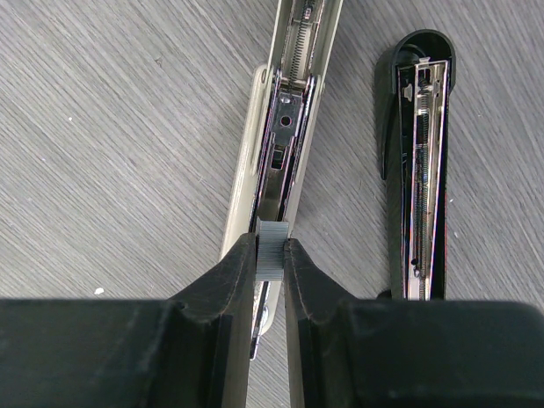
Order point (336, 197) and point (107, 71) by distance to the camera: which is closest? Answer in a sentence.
Point (107, 71) sits closer.

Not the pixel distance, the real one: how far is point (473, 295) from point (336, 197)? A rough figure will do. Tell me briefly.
approx 11 cm

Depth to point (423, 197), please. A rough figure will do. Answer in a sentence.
Point (423, 197) sits about 16 cm away.

